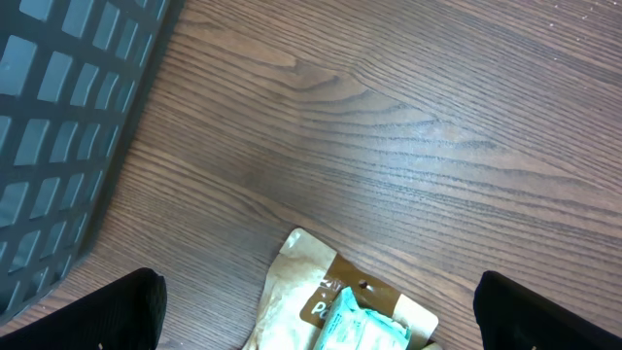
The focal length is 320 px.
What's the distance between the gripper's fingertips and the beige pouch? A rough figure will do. Around 18 centimetres.
